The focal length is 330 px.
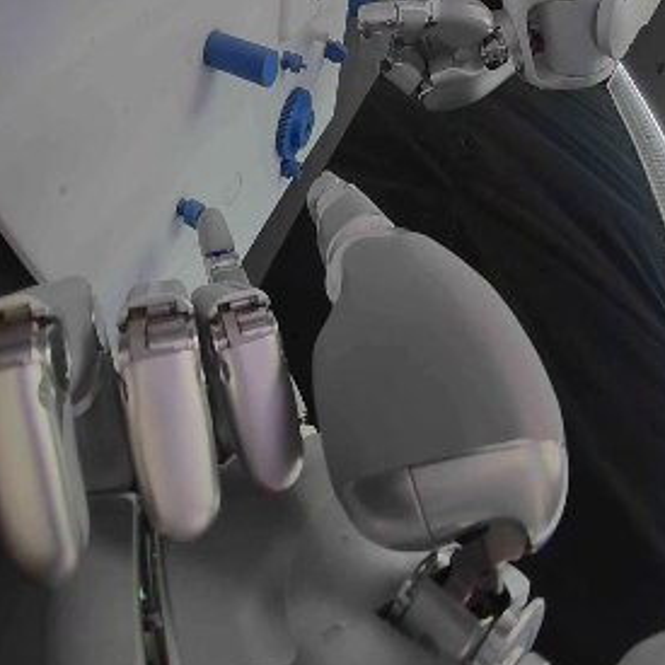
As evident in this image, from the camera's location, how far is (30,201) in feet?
0.255

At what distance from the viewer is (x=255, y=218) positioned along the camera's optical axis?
0.307 m

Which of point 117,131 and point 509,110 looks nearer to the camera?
point 117,131

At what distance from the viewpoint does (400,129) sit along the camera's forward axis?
1047 millimetres

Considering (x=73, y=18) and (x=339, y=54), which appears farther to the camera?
(x=339, y=54)

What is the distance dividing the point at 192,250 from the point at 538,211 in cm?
124.0

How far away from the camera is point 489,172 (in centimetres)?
106.6

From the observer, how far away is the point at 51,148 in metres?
0.078

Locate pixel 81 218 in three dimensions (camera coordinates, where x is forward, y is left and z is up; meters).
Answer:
(0.102, 0.101, 0.032)

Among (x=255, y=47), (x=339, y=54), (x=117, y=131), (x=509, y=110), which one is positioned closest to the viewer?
(x=117, y=131)

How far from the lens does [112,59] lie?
0.085 m

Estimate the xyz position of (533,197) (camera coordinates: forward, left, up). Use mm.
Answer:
(1065, -780, 382)

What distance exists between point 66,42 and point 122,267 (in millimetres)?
88

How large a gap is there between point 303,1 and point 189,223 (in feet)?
0.567

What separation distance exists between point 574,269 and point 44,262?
1312 mm

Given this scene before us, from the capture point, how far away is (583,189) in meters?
1.164

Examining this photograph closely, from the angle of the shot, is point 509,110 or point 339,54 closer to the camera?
point 339,54

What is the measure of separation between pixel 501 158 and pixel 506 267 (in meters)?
0.462

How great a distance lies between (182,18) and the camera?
106 mm

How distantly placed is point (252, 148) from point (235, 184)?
29mm

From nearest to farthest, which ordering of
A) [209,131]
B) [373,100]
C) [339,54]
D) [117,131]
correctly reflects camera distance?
[117,131]
[209,131]
[339,54]
[373,100]

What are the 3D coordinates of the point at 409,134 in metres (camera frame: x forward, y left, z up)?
(1.054, -0.288, 0.563)

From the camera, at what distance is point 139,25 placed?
0.089 m
